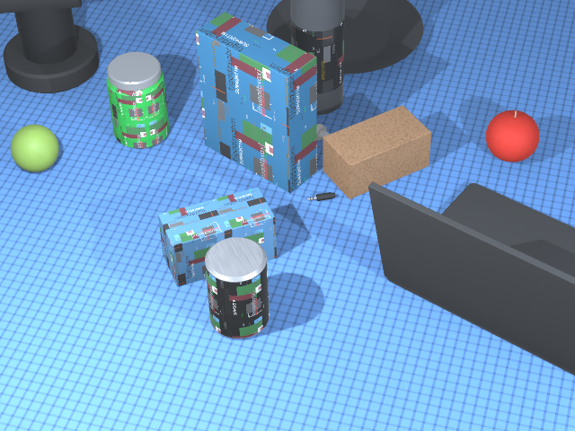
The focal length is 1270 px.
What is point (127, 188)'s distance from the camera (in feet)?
5.783

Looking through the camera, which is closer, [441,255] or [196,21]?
[441,255]

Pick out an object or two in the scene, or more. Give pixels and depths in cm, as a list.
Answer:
- laptop [485,266]: 143.7 cm
- ball [34,147]: 174.3 cm

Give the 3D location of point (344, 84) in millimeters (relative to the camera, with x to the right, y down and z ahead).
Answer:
(86, -198, 1920)

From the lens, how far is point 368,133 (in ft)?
5.709

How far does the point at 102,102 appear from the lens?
1900 mm

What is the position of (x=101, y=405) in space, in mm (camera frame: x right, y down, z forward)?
(-218, 223, 1491)

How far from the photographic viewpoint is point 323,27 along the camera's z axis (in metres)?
1.762

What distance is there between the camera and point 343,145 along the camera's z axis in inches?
67.85

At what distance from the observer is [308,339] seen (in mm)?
1558

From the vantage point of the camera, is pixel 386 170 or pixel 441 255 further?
pixel 386 170

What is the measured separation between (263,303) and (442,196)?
0.341 m

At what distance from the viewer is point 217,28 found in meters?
1.688

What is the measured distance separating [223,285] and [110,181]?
35.2 centimetres

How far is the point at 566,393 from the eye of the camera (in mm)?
1491

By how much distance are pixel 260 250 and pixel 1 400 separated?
0.353 m

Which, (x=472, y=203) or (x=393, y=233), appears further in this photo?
(x=472, y=203)

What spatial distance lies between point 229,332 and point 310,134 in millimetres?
319
